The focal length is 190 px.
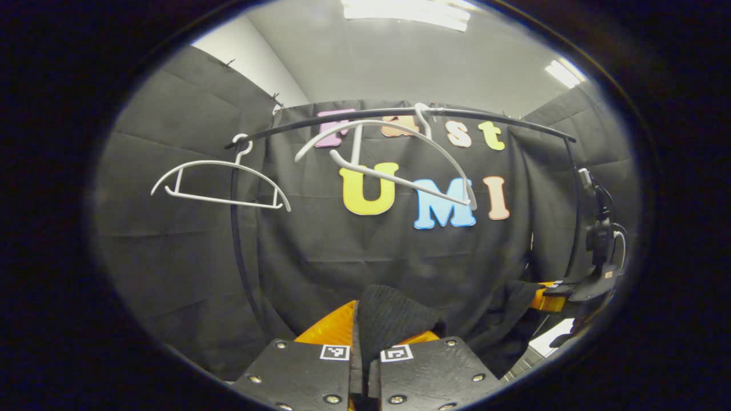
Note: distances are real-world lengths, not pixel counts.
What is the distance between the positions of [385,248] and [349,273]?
0.229 metres

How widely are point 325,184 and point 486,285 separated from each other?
1066mm

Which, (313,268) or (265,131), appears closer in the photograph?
(265,131)

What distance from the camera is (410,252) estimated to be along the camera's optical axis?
2.753 ft

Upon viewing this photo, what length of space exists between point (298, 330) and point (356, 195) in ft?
3.230

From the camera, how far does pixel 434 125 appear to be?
1.004 meters

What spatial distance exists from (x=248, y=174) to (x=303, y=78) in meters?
2.104

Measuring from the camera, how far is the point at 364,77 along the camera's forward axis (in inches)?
72.84

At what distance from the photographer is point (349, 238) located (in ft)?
2.942

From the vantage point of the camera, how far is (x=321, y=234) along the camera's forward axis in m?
0.919

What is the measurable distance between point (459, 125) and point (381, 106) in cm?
55.0

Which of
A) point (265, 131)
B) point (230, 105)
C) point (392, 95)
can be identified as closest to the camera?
point (265, 131)

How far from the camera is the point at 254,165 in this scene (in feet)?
3.111

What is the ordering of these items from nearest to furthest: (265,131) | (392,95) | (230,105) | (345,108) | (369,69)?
(265,131) → (230,105) → (345,108) → (369,69) → (392,95)

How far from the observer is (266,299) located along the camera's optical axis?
2.829ft

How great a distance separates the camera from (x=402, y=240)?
0.859 meters

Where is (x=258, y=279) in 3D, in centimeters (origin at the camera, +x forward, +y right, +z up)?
(88.5, -63.6, -49.1)

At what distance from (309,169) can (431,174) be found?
0.694m

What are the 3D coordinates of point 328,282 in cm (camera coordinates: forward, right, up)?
(85.6, -18.6, -43.4)

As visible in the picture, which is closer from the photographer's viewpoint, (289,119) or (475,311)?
(475,311)

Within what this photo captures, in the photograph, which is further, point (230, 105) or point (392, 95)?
point (392, 95)

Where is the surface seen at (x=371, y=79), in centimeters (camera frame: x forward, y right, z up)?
(187.9, 8.8, 196.7)

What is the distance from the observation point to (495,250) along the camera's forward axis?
74.5 cm
